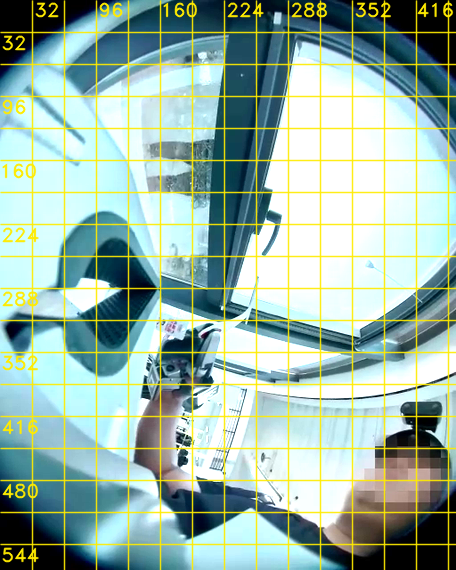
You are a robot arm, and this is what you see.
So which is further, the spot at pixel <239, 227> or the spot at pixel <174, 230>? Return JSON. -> {"result": "spot at pixel <174, 230>"}
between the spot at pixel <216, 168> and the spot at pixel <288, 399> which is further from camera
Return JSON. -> {"result": "spot at pixel <288, 399>"}
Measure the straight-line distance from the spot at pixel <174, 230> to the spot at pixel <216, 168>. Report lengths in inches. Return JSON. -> {"result_in": 11.9}
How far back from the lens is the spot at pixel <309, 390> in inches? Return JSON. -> {"result_in": 57.9}
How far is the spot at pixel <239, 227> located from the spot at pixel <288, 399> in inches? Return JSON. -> {"result_in": 120.2}
